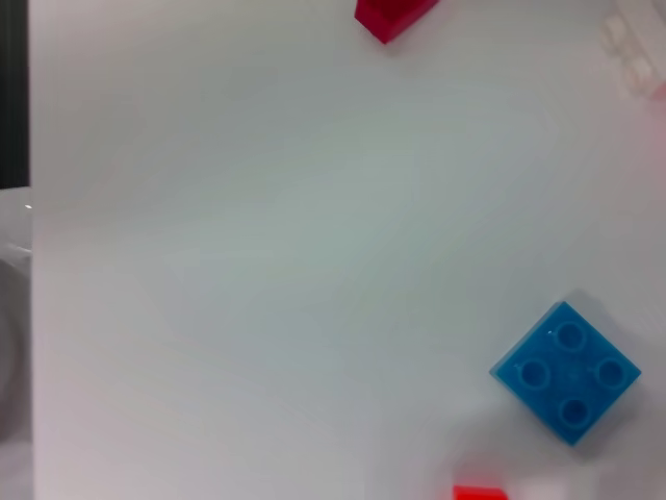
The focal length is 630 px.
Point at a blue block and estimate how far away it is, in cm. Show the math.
Position in the image: (565, 372)
Opposite edges: (530, 410), (600, 335)
Apparent size = sqrt((600 - 530)^2 + (410 - 335)^2) = 103 px
Physical size ≈ 3.1 cm
Distance = focal length * physical size / apparent size = 630 * 3.1 / 103 = 19.0 cm
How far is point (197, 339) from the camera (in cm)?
20.7
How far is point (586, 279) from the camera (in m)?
0.20
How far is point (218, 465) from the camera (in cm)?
20.1
